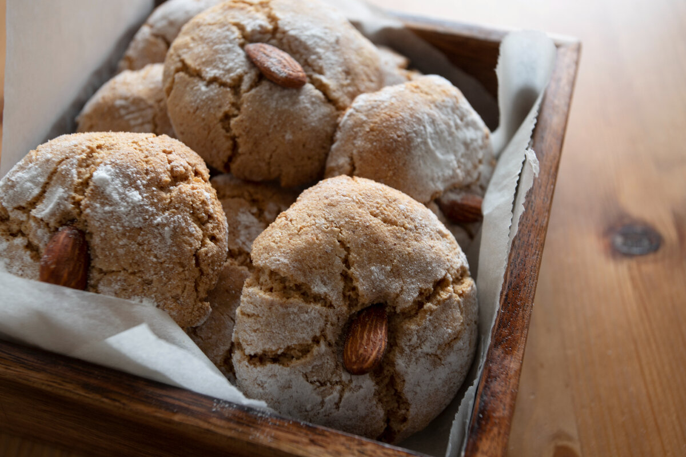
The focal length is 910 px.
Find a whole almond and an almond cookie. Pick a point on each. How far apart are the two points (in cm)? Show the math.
Whole almond: at (366, 340), depth ≈ 25.4 cm
Almond cookie: at (346, 283), depth ≈ 25.7 cm
Difference across the image ≈ 1.7 cm
Depth difference = 25.7 − 25.4 = 0.3 cm
Distance = √(difference across the image² + depth difference²) = √(1.7² + 0.3²) = 1.7 cm
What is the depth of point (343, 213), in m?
0.261
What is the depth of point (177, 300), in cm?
26.0
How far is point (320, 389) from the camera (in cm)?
25.5
